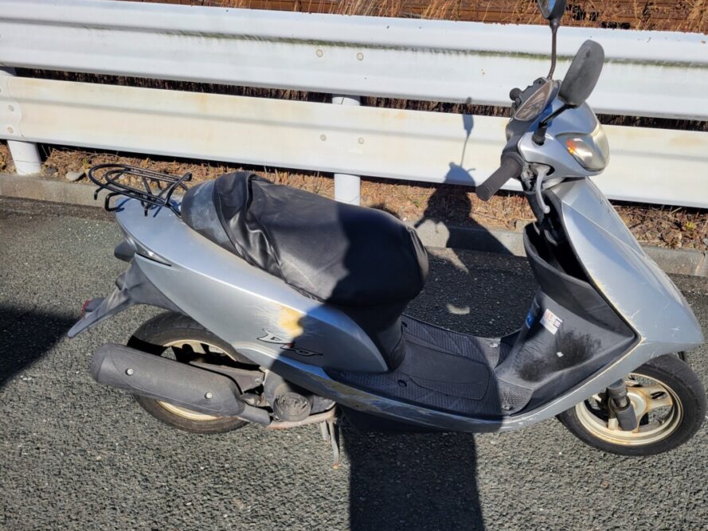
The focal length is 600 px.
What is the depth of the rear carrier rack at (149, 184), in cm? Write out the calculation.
Edge pixels: (87, 171), (191, 180)
Actual size ≈ 24.0 cm
Apparent size = sqrt((191 - 87)^2 + (180 - 171)^2) = 104 px
Distance from the camera = focal length * actual size / apparent size = 600 * 24.0 / 104 = 138.5 cm
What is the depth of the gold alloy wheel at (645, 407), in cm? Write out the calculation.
Edge pixels: (560, 416), (683, 415)
Actual size ≈ 34.3 cm
Apparent size = sqrt((683 - 560)^2 + (416 - 415)^2) = 123 px
Distance from the camera = focal length * actual size / apparent size = 600 * 34.3 / 123 = 167.3 cm
